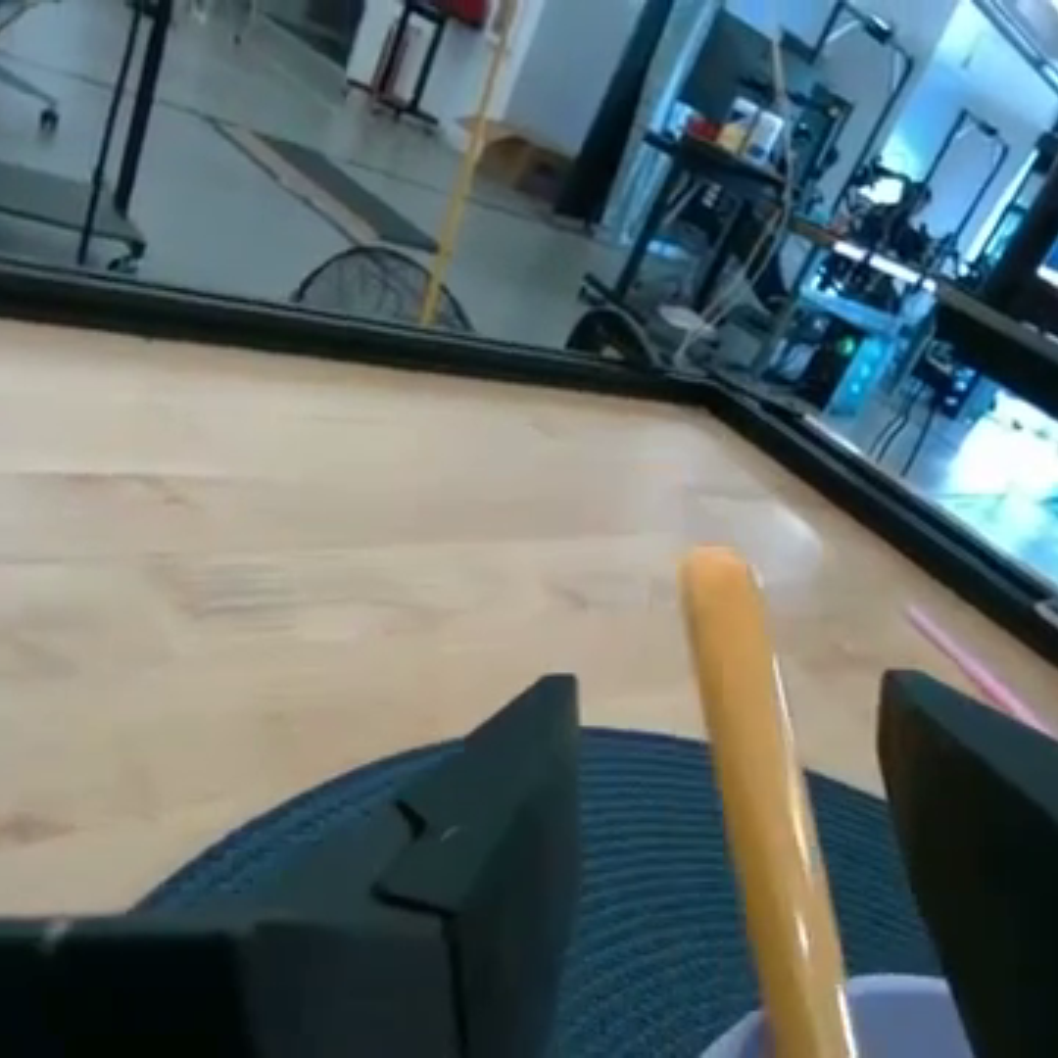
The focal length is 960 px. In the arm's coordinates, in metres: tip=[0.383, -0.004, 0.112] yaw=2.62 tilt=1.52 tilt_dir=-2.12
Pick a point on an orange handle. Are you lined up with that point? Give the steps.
Orange handle: pixel (736, 665)
Where the gripper would land if lowered straight down: (724, 704)
Offset right in the image ≈ -0.001 m
Offset up in the image ≈ 0.002 m
Image right, in the arm's axes = (cos(yaw), sin(yaw)) = (cos(2.62), sin(2.62)) = (-0.867, 0.498)
Image up, in the arm's axes = (-sin(yaw), cos(yaw)) = (-0.498, -0.867)
Move = offset right × image right + offset up × image up = -0.001 × (-0.867, 0.498) + 0.002 × (-0.498, -0.867) = (0.000, -0.002) m
Goal = tip + move = (0.383, -0.004) + (0.000, -0.002) = (0.383, -0.006) m
Distance to move = √(0.000² + (-0.002)²) = 0.002 m
Lined up (within 0.02 m)? 0.002 < 0.02, so yes
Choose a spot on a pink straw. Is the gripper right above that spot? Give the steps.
Pink straw: pixel (918, 618)
Where the gripper would land if lowered straight down: (724, 704)
Offset right in the image ≈ 0.219 m
Offset up in the image ≈ 0.380 m
Image right, in the arm's axes = (cos(yaw), sin(yaw)) = (cos(2.62), sin(2.62)) = (-0.867, 0.498)
Image up, in the arm's axes = (-sin(yaw), cos(yaw)) = (-0.498, -0.867)
Move = offset right × image right + offset up × image up = 0.219 × (-0.867, 0.498) + 0.380 × (-0.498, -0.867) = (-0.379, -0.220) m
Goal = tip + move = (0.383, -0.004) + (-0.379, -0.220) = (0.004, -0.224) m
Distance to move = √((-0.379)² + (-0.220)²) = 0.438 m
Lined up (within 0.02 m)? 0.438 ≥ 0.02, so no
